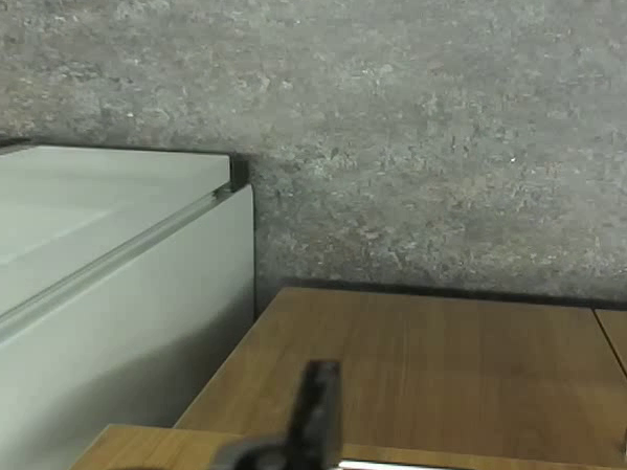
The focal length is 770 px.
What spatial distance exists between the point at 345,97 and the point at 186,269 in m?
0.40

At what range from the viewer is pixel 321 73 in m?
1.19

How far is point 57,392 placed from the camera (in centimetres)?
65.1

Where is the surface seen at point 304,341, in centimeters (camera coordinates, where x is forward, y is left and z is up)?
(92.1, 1.0, -12.9)

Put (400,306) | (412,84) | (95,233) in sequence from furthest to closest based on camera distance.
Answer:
1. (412,84)
2. (400,306)
3. (95,233)

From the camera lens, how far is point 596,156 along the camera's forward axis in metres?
1.12

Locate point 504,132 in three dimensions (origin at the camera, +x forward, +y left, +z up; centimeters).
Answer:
(114.5, -28.7, 15.5)

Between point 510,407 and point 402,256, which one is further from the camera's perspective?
point 402,256

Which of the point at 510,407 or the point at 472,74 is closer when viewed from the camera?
the point at 510,407

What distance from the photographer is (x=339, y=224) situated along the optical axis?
1226 millimetres

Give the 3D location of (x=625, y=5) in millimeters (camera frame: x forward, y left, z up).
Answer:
(1075, -443, 326)

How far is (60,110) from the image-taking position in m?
1.29

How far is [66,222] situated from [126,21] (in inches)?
24.27

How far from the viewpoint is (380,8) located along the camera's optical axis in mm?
1149

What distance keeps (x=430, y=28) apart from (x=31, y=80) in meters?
0.63

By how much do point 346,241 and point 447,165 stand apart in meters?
0.20

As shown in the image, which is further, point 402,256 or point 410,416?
point 402,256

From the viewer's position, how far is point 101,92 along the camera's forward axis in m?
1.27

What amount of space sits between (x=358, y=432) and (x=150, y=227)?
0.32 metres

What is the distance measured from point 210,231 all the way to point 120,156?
0.593 feet

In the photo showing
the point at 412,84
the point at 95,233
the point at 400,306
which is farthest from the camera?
the point at 412,84

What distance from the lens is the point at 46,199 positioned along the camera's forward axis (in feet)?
2.62

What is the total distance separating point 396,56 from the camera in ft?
3.80
